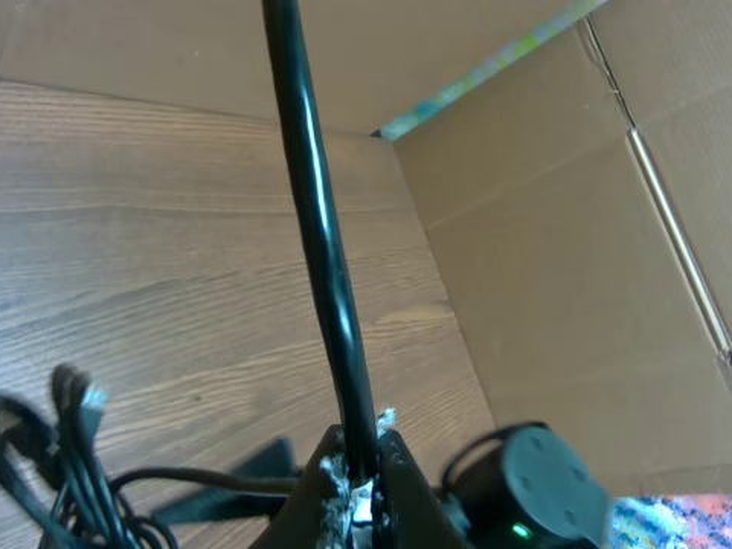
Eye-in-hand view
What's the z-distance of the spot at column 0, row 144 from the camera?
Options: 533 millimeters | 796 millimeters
533 millimeters
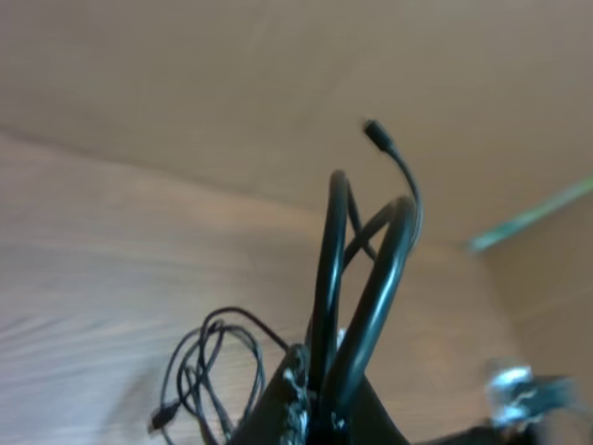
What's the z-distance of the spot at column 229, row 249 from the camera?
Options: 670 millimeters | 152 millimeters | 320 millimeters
670 millimeters
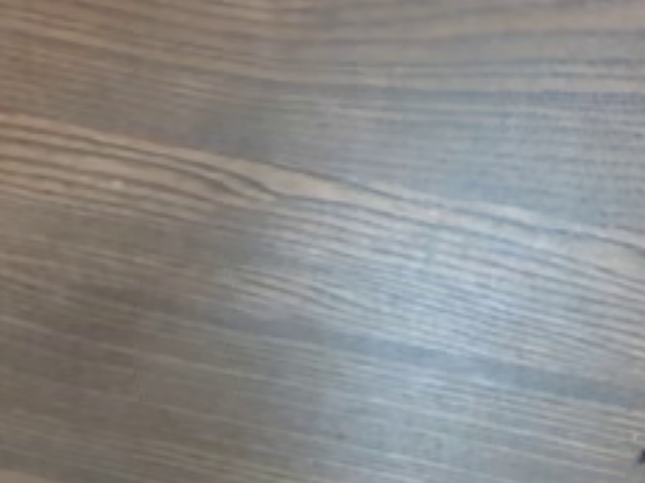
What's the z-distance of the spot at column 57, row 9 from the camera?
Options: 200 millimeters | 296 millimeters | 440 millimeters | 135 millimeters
440 millimeters
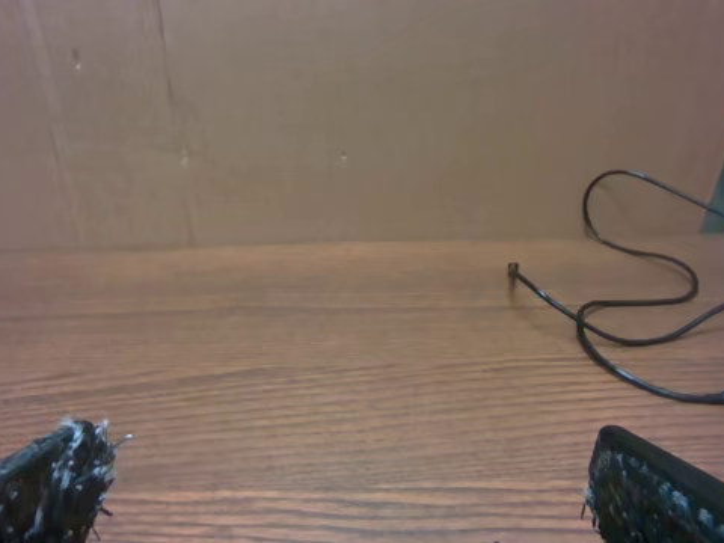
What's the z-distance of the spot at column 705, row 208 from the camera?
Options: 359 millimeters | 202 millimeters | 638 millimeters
638 millimeters
